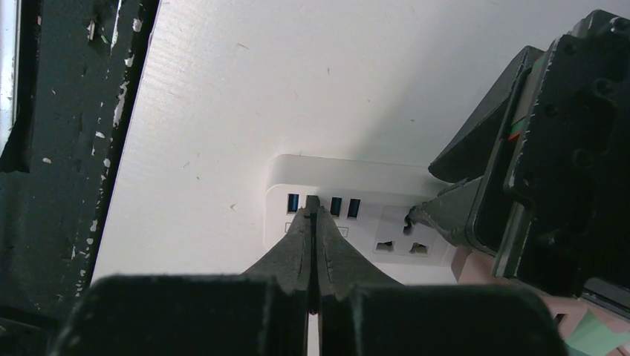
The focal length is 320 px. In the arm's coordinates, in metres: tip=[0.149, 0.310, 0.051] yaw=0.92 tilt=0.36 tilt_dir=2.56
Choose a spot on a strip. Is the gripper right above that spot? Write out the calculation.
Strip: at (349, 178)
Going straight down, the gripper lands at: (315, 197)
Gap right in the picture ≈ 0.018 m
Gap up in the picture ≈ 0.005 m
Picture right, in the arm's axes = (cos(yaw), sin(yaw)) = (cos(0.92), sin(0.92)) = (0.606, 0.796)
Picture up, in the arm's axes = (-sin(yaw), cos(yaw)) = (-0.796, 0.606)
Move = gap right · picture right + gap up · picture up = 0.018 · (0.606, 0.796) + 0.005 · (-0.796, 0.606) = (0.007, 0.017) m
Goal = tip + move = (0.149, 0.310) + (0.007, 0.017) = (0.156, 0.327) m
Distance to move = √(0.007² + 0.017²) = 0.018 m
Lined up (within 0.02 m)? 0.018 < 0.02, so yes
